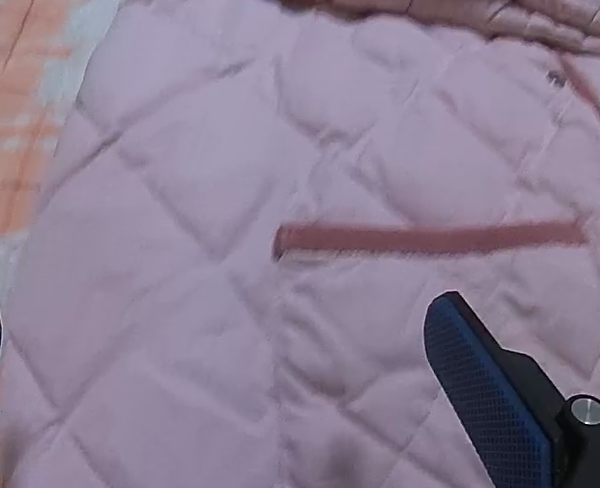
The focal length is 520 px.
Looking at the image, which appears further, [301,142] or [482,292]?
[301,142]

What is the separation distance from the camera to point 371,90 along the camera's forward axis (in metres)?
0.242

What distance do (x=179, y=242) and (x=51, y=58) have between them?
0.168 m

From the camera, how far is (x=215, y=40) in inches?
9.38

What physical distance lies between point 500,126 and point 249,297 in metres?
0.159

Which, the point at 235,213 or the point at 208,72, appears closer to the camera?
the point at 235,213

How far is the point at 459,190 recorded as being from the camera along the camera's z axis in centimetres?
21.2

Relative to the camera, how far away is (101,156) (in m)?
0.189

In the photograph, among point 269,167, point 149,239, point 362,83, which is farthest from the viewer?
point 362,83

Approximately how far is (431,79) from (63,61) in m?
0.206

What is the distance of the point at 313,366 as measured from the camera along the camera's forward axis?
0.540ft

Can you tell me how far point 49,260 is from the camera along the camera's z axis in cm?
16.6

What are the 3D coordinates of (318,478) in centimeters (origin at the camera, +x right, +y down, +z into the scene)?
(0.8, 7.4, 15.3)

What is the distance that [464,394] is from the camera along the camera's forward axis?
0.099 metres

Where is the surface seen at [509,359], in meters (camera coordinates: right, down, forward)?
(0.040, 0.023, 0.091)

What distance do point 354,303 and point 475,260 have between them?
5.2 cm

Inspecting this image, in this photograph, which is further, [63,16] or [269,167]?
[63,16]

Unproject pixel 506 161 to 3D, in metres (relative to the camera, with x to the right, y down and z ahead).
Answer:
(0.098, -0.035, 0.229)

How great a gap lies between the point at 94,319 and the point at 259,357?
0.054 m

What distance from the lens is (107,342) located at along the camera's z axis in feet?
0.507

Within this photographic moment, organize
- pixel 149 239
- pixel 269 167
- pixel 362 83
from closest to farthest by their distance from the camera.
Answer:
pixel 149 239, pixel 269 167, pixel 362 83

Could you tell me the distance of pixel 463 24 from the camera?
0.308m

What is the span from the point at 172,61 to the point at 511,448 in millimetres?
208
